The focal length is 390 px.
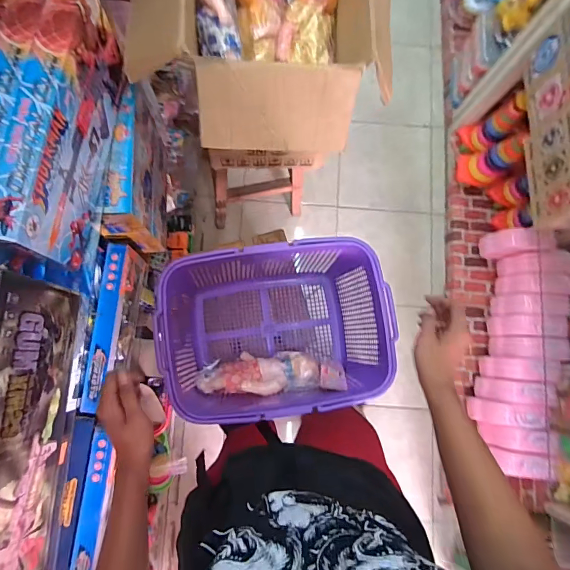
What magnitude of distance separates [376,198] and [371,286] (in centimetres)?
100.9

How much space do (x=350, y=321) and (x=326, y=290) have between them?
88mm

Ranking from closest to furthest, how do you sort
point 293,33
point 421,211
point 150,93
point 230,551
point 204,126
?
point 230,551 < point 204,126 < point 293,33 < point 150,93 < point 421,211

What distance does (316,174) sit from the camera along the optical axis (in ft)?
5.000

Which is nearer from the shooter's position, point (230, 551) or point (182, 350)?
point (230, 551)

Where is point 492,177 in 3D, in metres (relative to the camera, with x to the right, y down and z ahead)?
(0.752, -0.395, 1.500)

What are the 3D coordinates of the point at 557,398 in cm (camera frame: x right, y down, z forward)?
(88.1, 37.2, 134.5)

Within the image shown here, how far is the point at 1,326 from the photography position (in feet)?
1.511

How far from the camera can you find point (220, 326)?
0.874 meters

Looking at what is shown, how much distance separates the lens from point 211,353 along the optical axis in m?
0.848

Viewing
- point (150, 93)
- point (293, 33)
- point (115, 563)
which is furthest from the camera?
point (150, 93)

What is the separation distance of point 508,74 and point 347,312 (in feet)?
3.476

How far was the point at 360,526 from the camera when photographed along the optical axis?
392 millimetres

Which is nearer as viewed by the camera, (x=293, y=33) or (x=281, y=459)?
(x=281, y=459)

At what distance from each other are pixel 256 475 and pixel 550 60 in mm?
1296

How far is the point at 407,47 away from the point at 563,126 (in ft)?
2.899

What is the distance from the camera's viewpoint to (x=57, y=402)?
1.924 feet

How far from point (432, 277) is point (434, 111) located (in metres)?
0.724

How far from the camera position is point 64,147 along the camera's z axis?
0.558 metres

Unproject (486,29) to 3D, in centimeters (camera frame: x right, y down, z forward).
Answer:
(71.3, -91.6, 146.5)

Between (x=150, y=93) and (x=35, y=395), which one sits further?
(x=150, y=93)

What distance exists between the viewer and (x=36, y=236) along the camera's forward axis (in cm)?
51.9

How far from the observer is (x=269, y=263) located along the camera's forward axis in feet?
2.878
